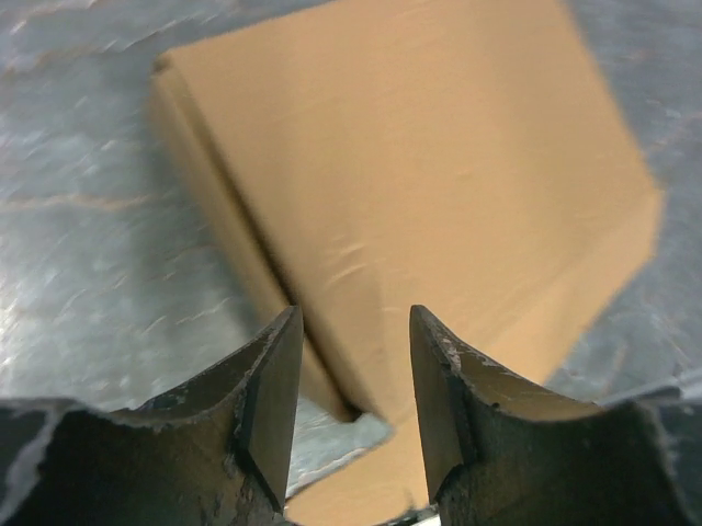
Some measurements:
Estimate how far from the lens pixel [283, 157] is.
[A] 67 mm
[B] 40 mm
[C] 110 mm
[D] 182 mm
D
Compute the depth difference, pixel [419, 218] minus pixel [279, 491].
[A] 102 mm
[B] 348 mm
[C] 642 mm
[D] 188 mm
A
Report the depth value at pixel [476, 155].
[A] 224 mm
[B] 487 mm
A
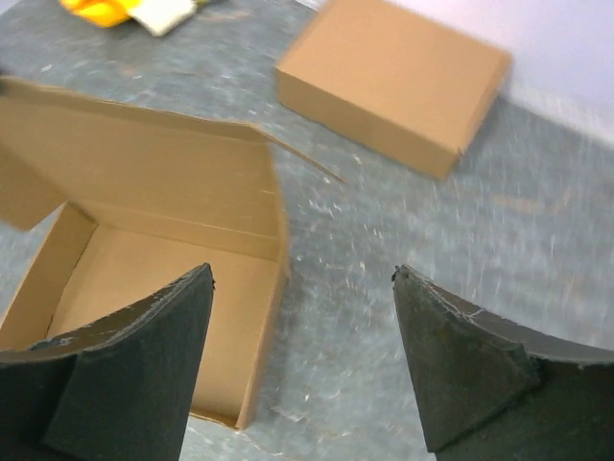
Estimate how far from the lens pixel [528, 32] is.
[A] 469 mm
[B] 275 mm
A
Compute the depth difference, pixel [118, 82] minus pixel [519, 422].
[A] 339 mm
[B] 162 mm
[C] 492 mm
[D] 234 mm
C
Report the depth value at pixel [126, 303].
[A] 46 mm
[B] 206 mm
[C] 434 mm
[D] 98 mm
C
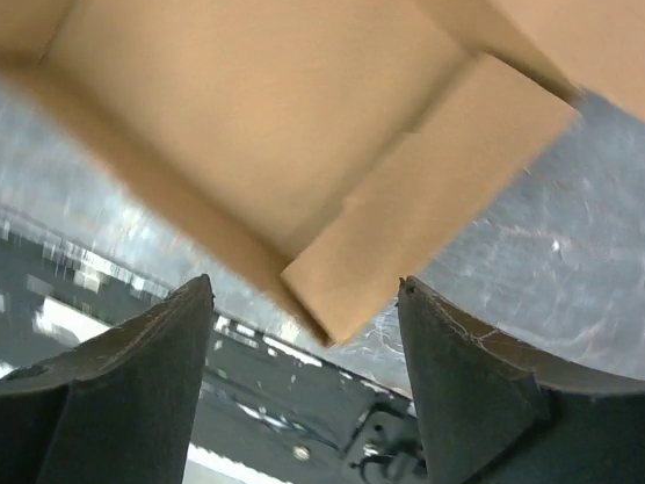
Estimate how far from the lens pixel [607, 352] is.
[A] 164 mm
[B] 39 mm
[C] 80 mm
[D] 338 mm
D
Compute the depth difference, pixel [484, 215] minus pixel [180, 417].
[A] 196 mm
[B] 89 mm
A
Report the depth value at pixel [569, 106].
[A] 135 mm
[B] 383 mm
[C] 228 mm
C
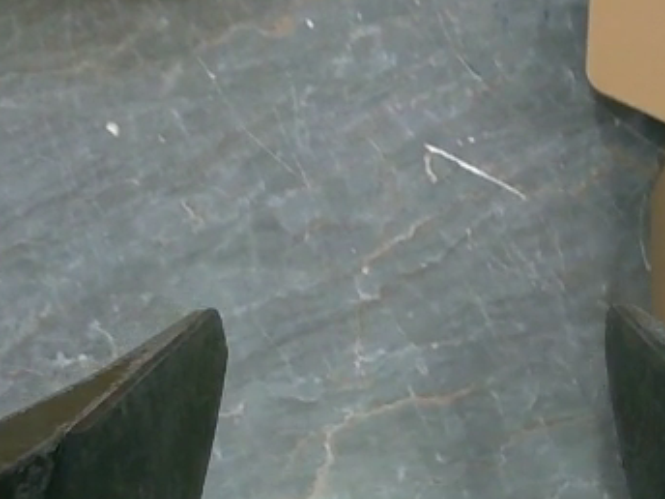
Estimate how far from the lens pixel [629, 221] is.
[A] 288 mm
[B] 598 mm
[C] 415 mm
C
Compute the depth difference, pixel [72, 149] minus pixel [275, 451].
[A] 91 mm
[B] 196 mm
A
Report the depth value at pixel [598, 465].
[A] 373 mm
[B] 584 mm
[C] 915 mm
A
